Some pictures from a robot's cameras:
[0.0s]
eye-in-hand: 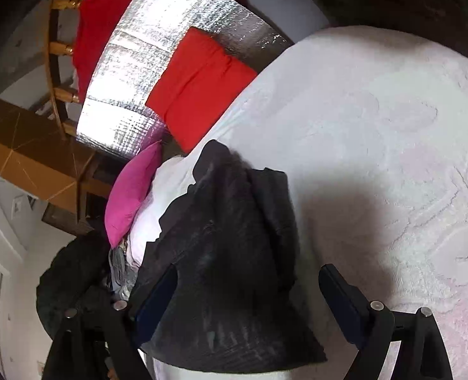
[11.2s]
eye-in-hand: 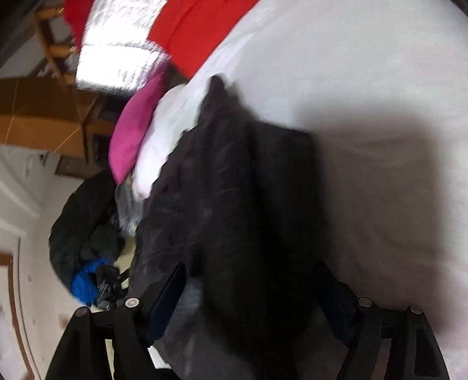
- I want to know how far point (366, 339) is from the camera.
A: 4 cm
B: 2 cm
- A
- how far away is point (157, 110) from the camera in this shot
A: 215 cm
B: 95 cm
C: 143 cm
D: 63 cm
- D
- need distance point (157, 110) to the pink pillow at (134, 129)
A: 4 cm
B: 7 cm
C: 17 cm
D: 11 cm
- D
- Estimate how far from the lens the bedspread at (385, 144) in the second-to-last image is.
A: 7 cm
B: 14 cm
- B
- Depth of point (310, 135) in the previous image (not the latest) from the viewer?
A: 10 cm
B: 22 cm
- B
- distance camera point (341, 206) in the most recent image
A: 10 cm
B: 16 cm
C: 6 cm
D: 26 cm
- A
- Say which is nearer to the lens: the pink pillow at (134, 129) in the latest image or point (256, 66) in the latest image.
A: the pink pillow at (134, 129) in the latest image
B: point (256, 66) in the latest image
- B
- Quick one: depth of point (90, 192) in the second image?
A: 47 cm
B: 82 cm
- B
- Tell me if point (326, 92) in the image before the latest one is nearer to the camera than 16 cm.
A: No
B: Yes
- A
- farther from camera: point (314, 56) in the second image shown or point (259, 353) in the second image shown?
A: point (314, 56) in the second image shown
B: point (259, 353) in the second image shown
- A
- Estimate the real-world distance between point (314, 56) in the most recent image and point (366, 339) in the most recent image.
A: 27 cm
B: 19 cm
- B
